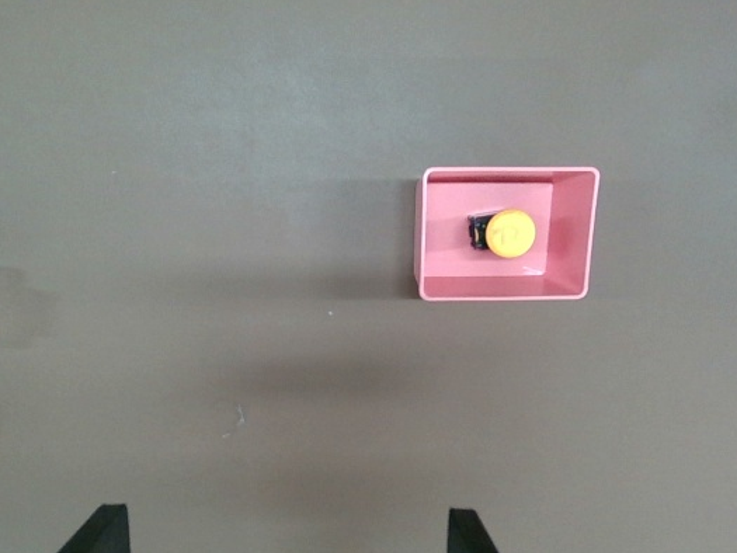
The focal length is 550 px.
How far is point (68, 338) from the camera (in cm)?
52.9
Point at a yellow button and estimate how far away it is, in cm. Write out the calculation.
Location: (511, 228)
Edges: (486, 233), (535, 233)
Span in pixels = 535 - 486 = 49 px
Real span ≈ 3.9 cm
Depth = focal length · real span / span in pixels = 550 · 3.9 / 49 = 43.8 cm
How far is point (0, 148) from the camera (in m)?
0.484
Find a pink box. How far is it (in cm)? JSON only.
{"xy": [558, 197], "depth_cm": 49.7}
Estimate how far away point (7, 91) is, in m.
0.473
